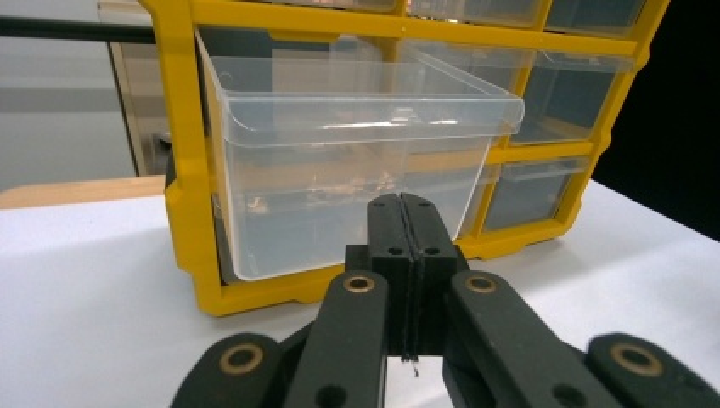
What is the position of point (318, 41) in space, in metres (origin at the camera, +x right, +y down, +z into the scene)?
(-0.024, -0.094, 0.212)

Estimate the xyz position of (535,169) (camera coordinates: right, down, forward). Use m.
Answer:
(0.164, -0.033, 0.345)

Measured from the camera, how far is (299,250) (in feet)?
0.52

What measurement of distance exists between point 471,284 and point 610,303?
34.8cm

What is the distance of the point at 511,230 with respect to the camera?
1.269ft

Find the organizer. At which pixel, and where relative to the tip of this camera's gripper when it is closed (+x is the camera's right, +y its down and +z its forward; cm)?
(192, 169), offset (-10.5, -2.7, 9.5)

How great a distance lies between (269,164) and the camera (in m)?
0.13

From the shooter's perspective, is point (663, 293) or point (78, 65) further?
point (78, 65)

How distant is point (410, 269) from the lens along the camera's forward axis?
82 millimetres

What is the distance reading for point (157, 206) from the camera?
0.40 m

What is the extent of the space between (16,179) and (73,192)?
106.5 centimetres

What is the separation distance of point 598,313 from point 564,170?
0.14 m

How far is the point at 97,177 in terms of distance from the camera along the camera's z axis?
1261 millimetres

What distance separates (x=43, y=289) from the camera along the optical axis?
28.4 cm

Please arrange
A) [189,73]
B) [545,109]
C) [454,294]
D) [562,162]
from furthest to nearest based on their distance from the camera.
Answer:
1. [562,162]
2. [545,109]
3. [189,73]
4. [454,294]

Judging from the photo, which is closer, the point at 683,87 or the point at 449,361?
the point at 449,361

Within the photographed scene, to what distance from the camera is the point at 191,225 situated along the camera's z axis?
0.731 feet

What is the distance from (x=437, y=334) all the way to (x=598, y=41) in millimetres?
326
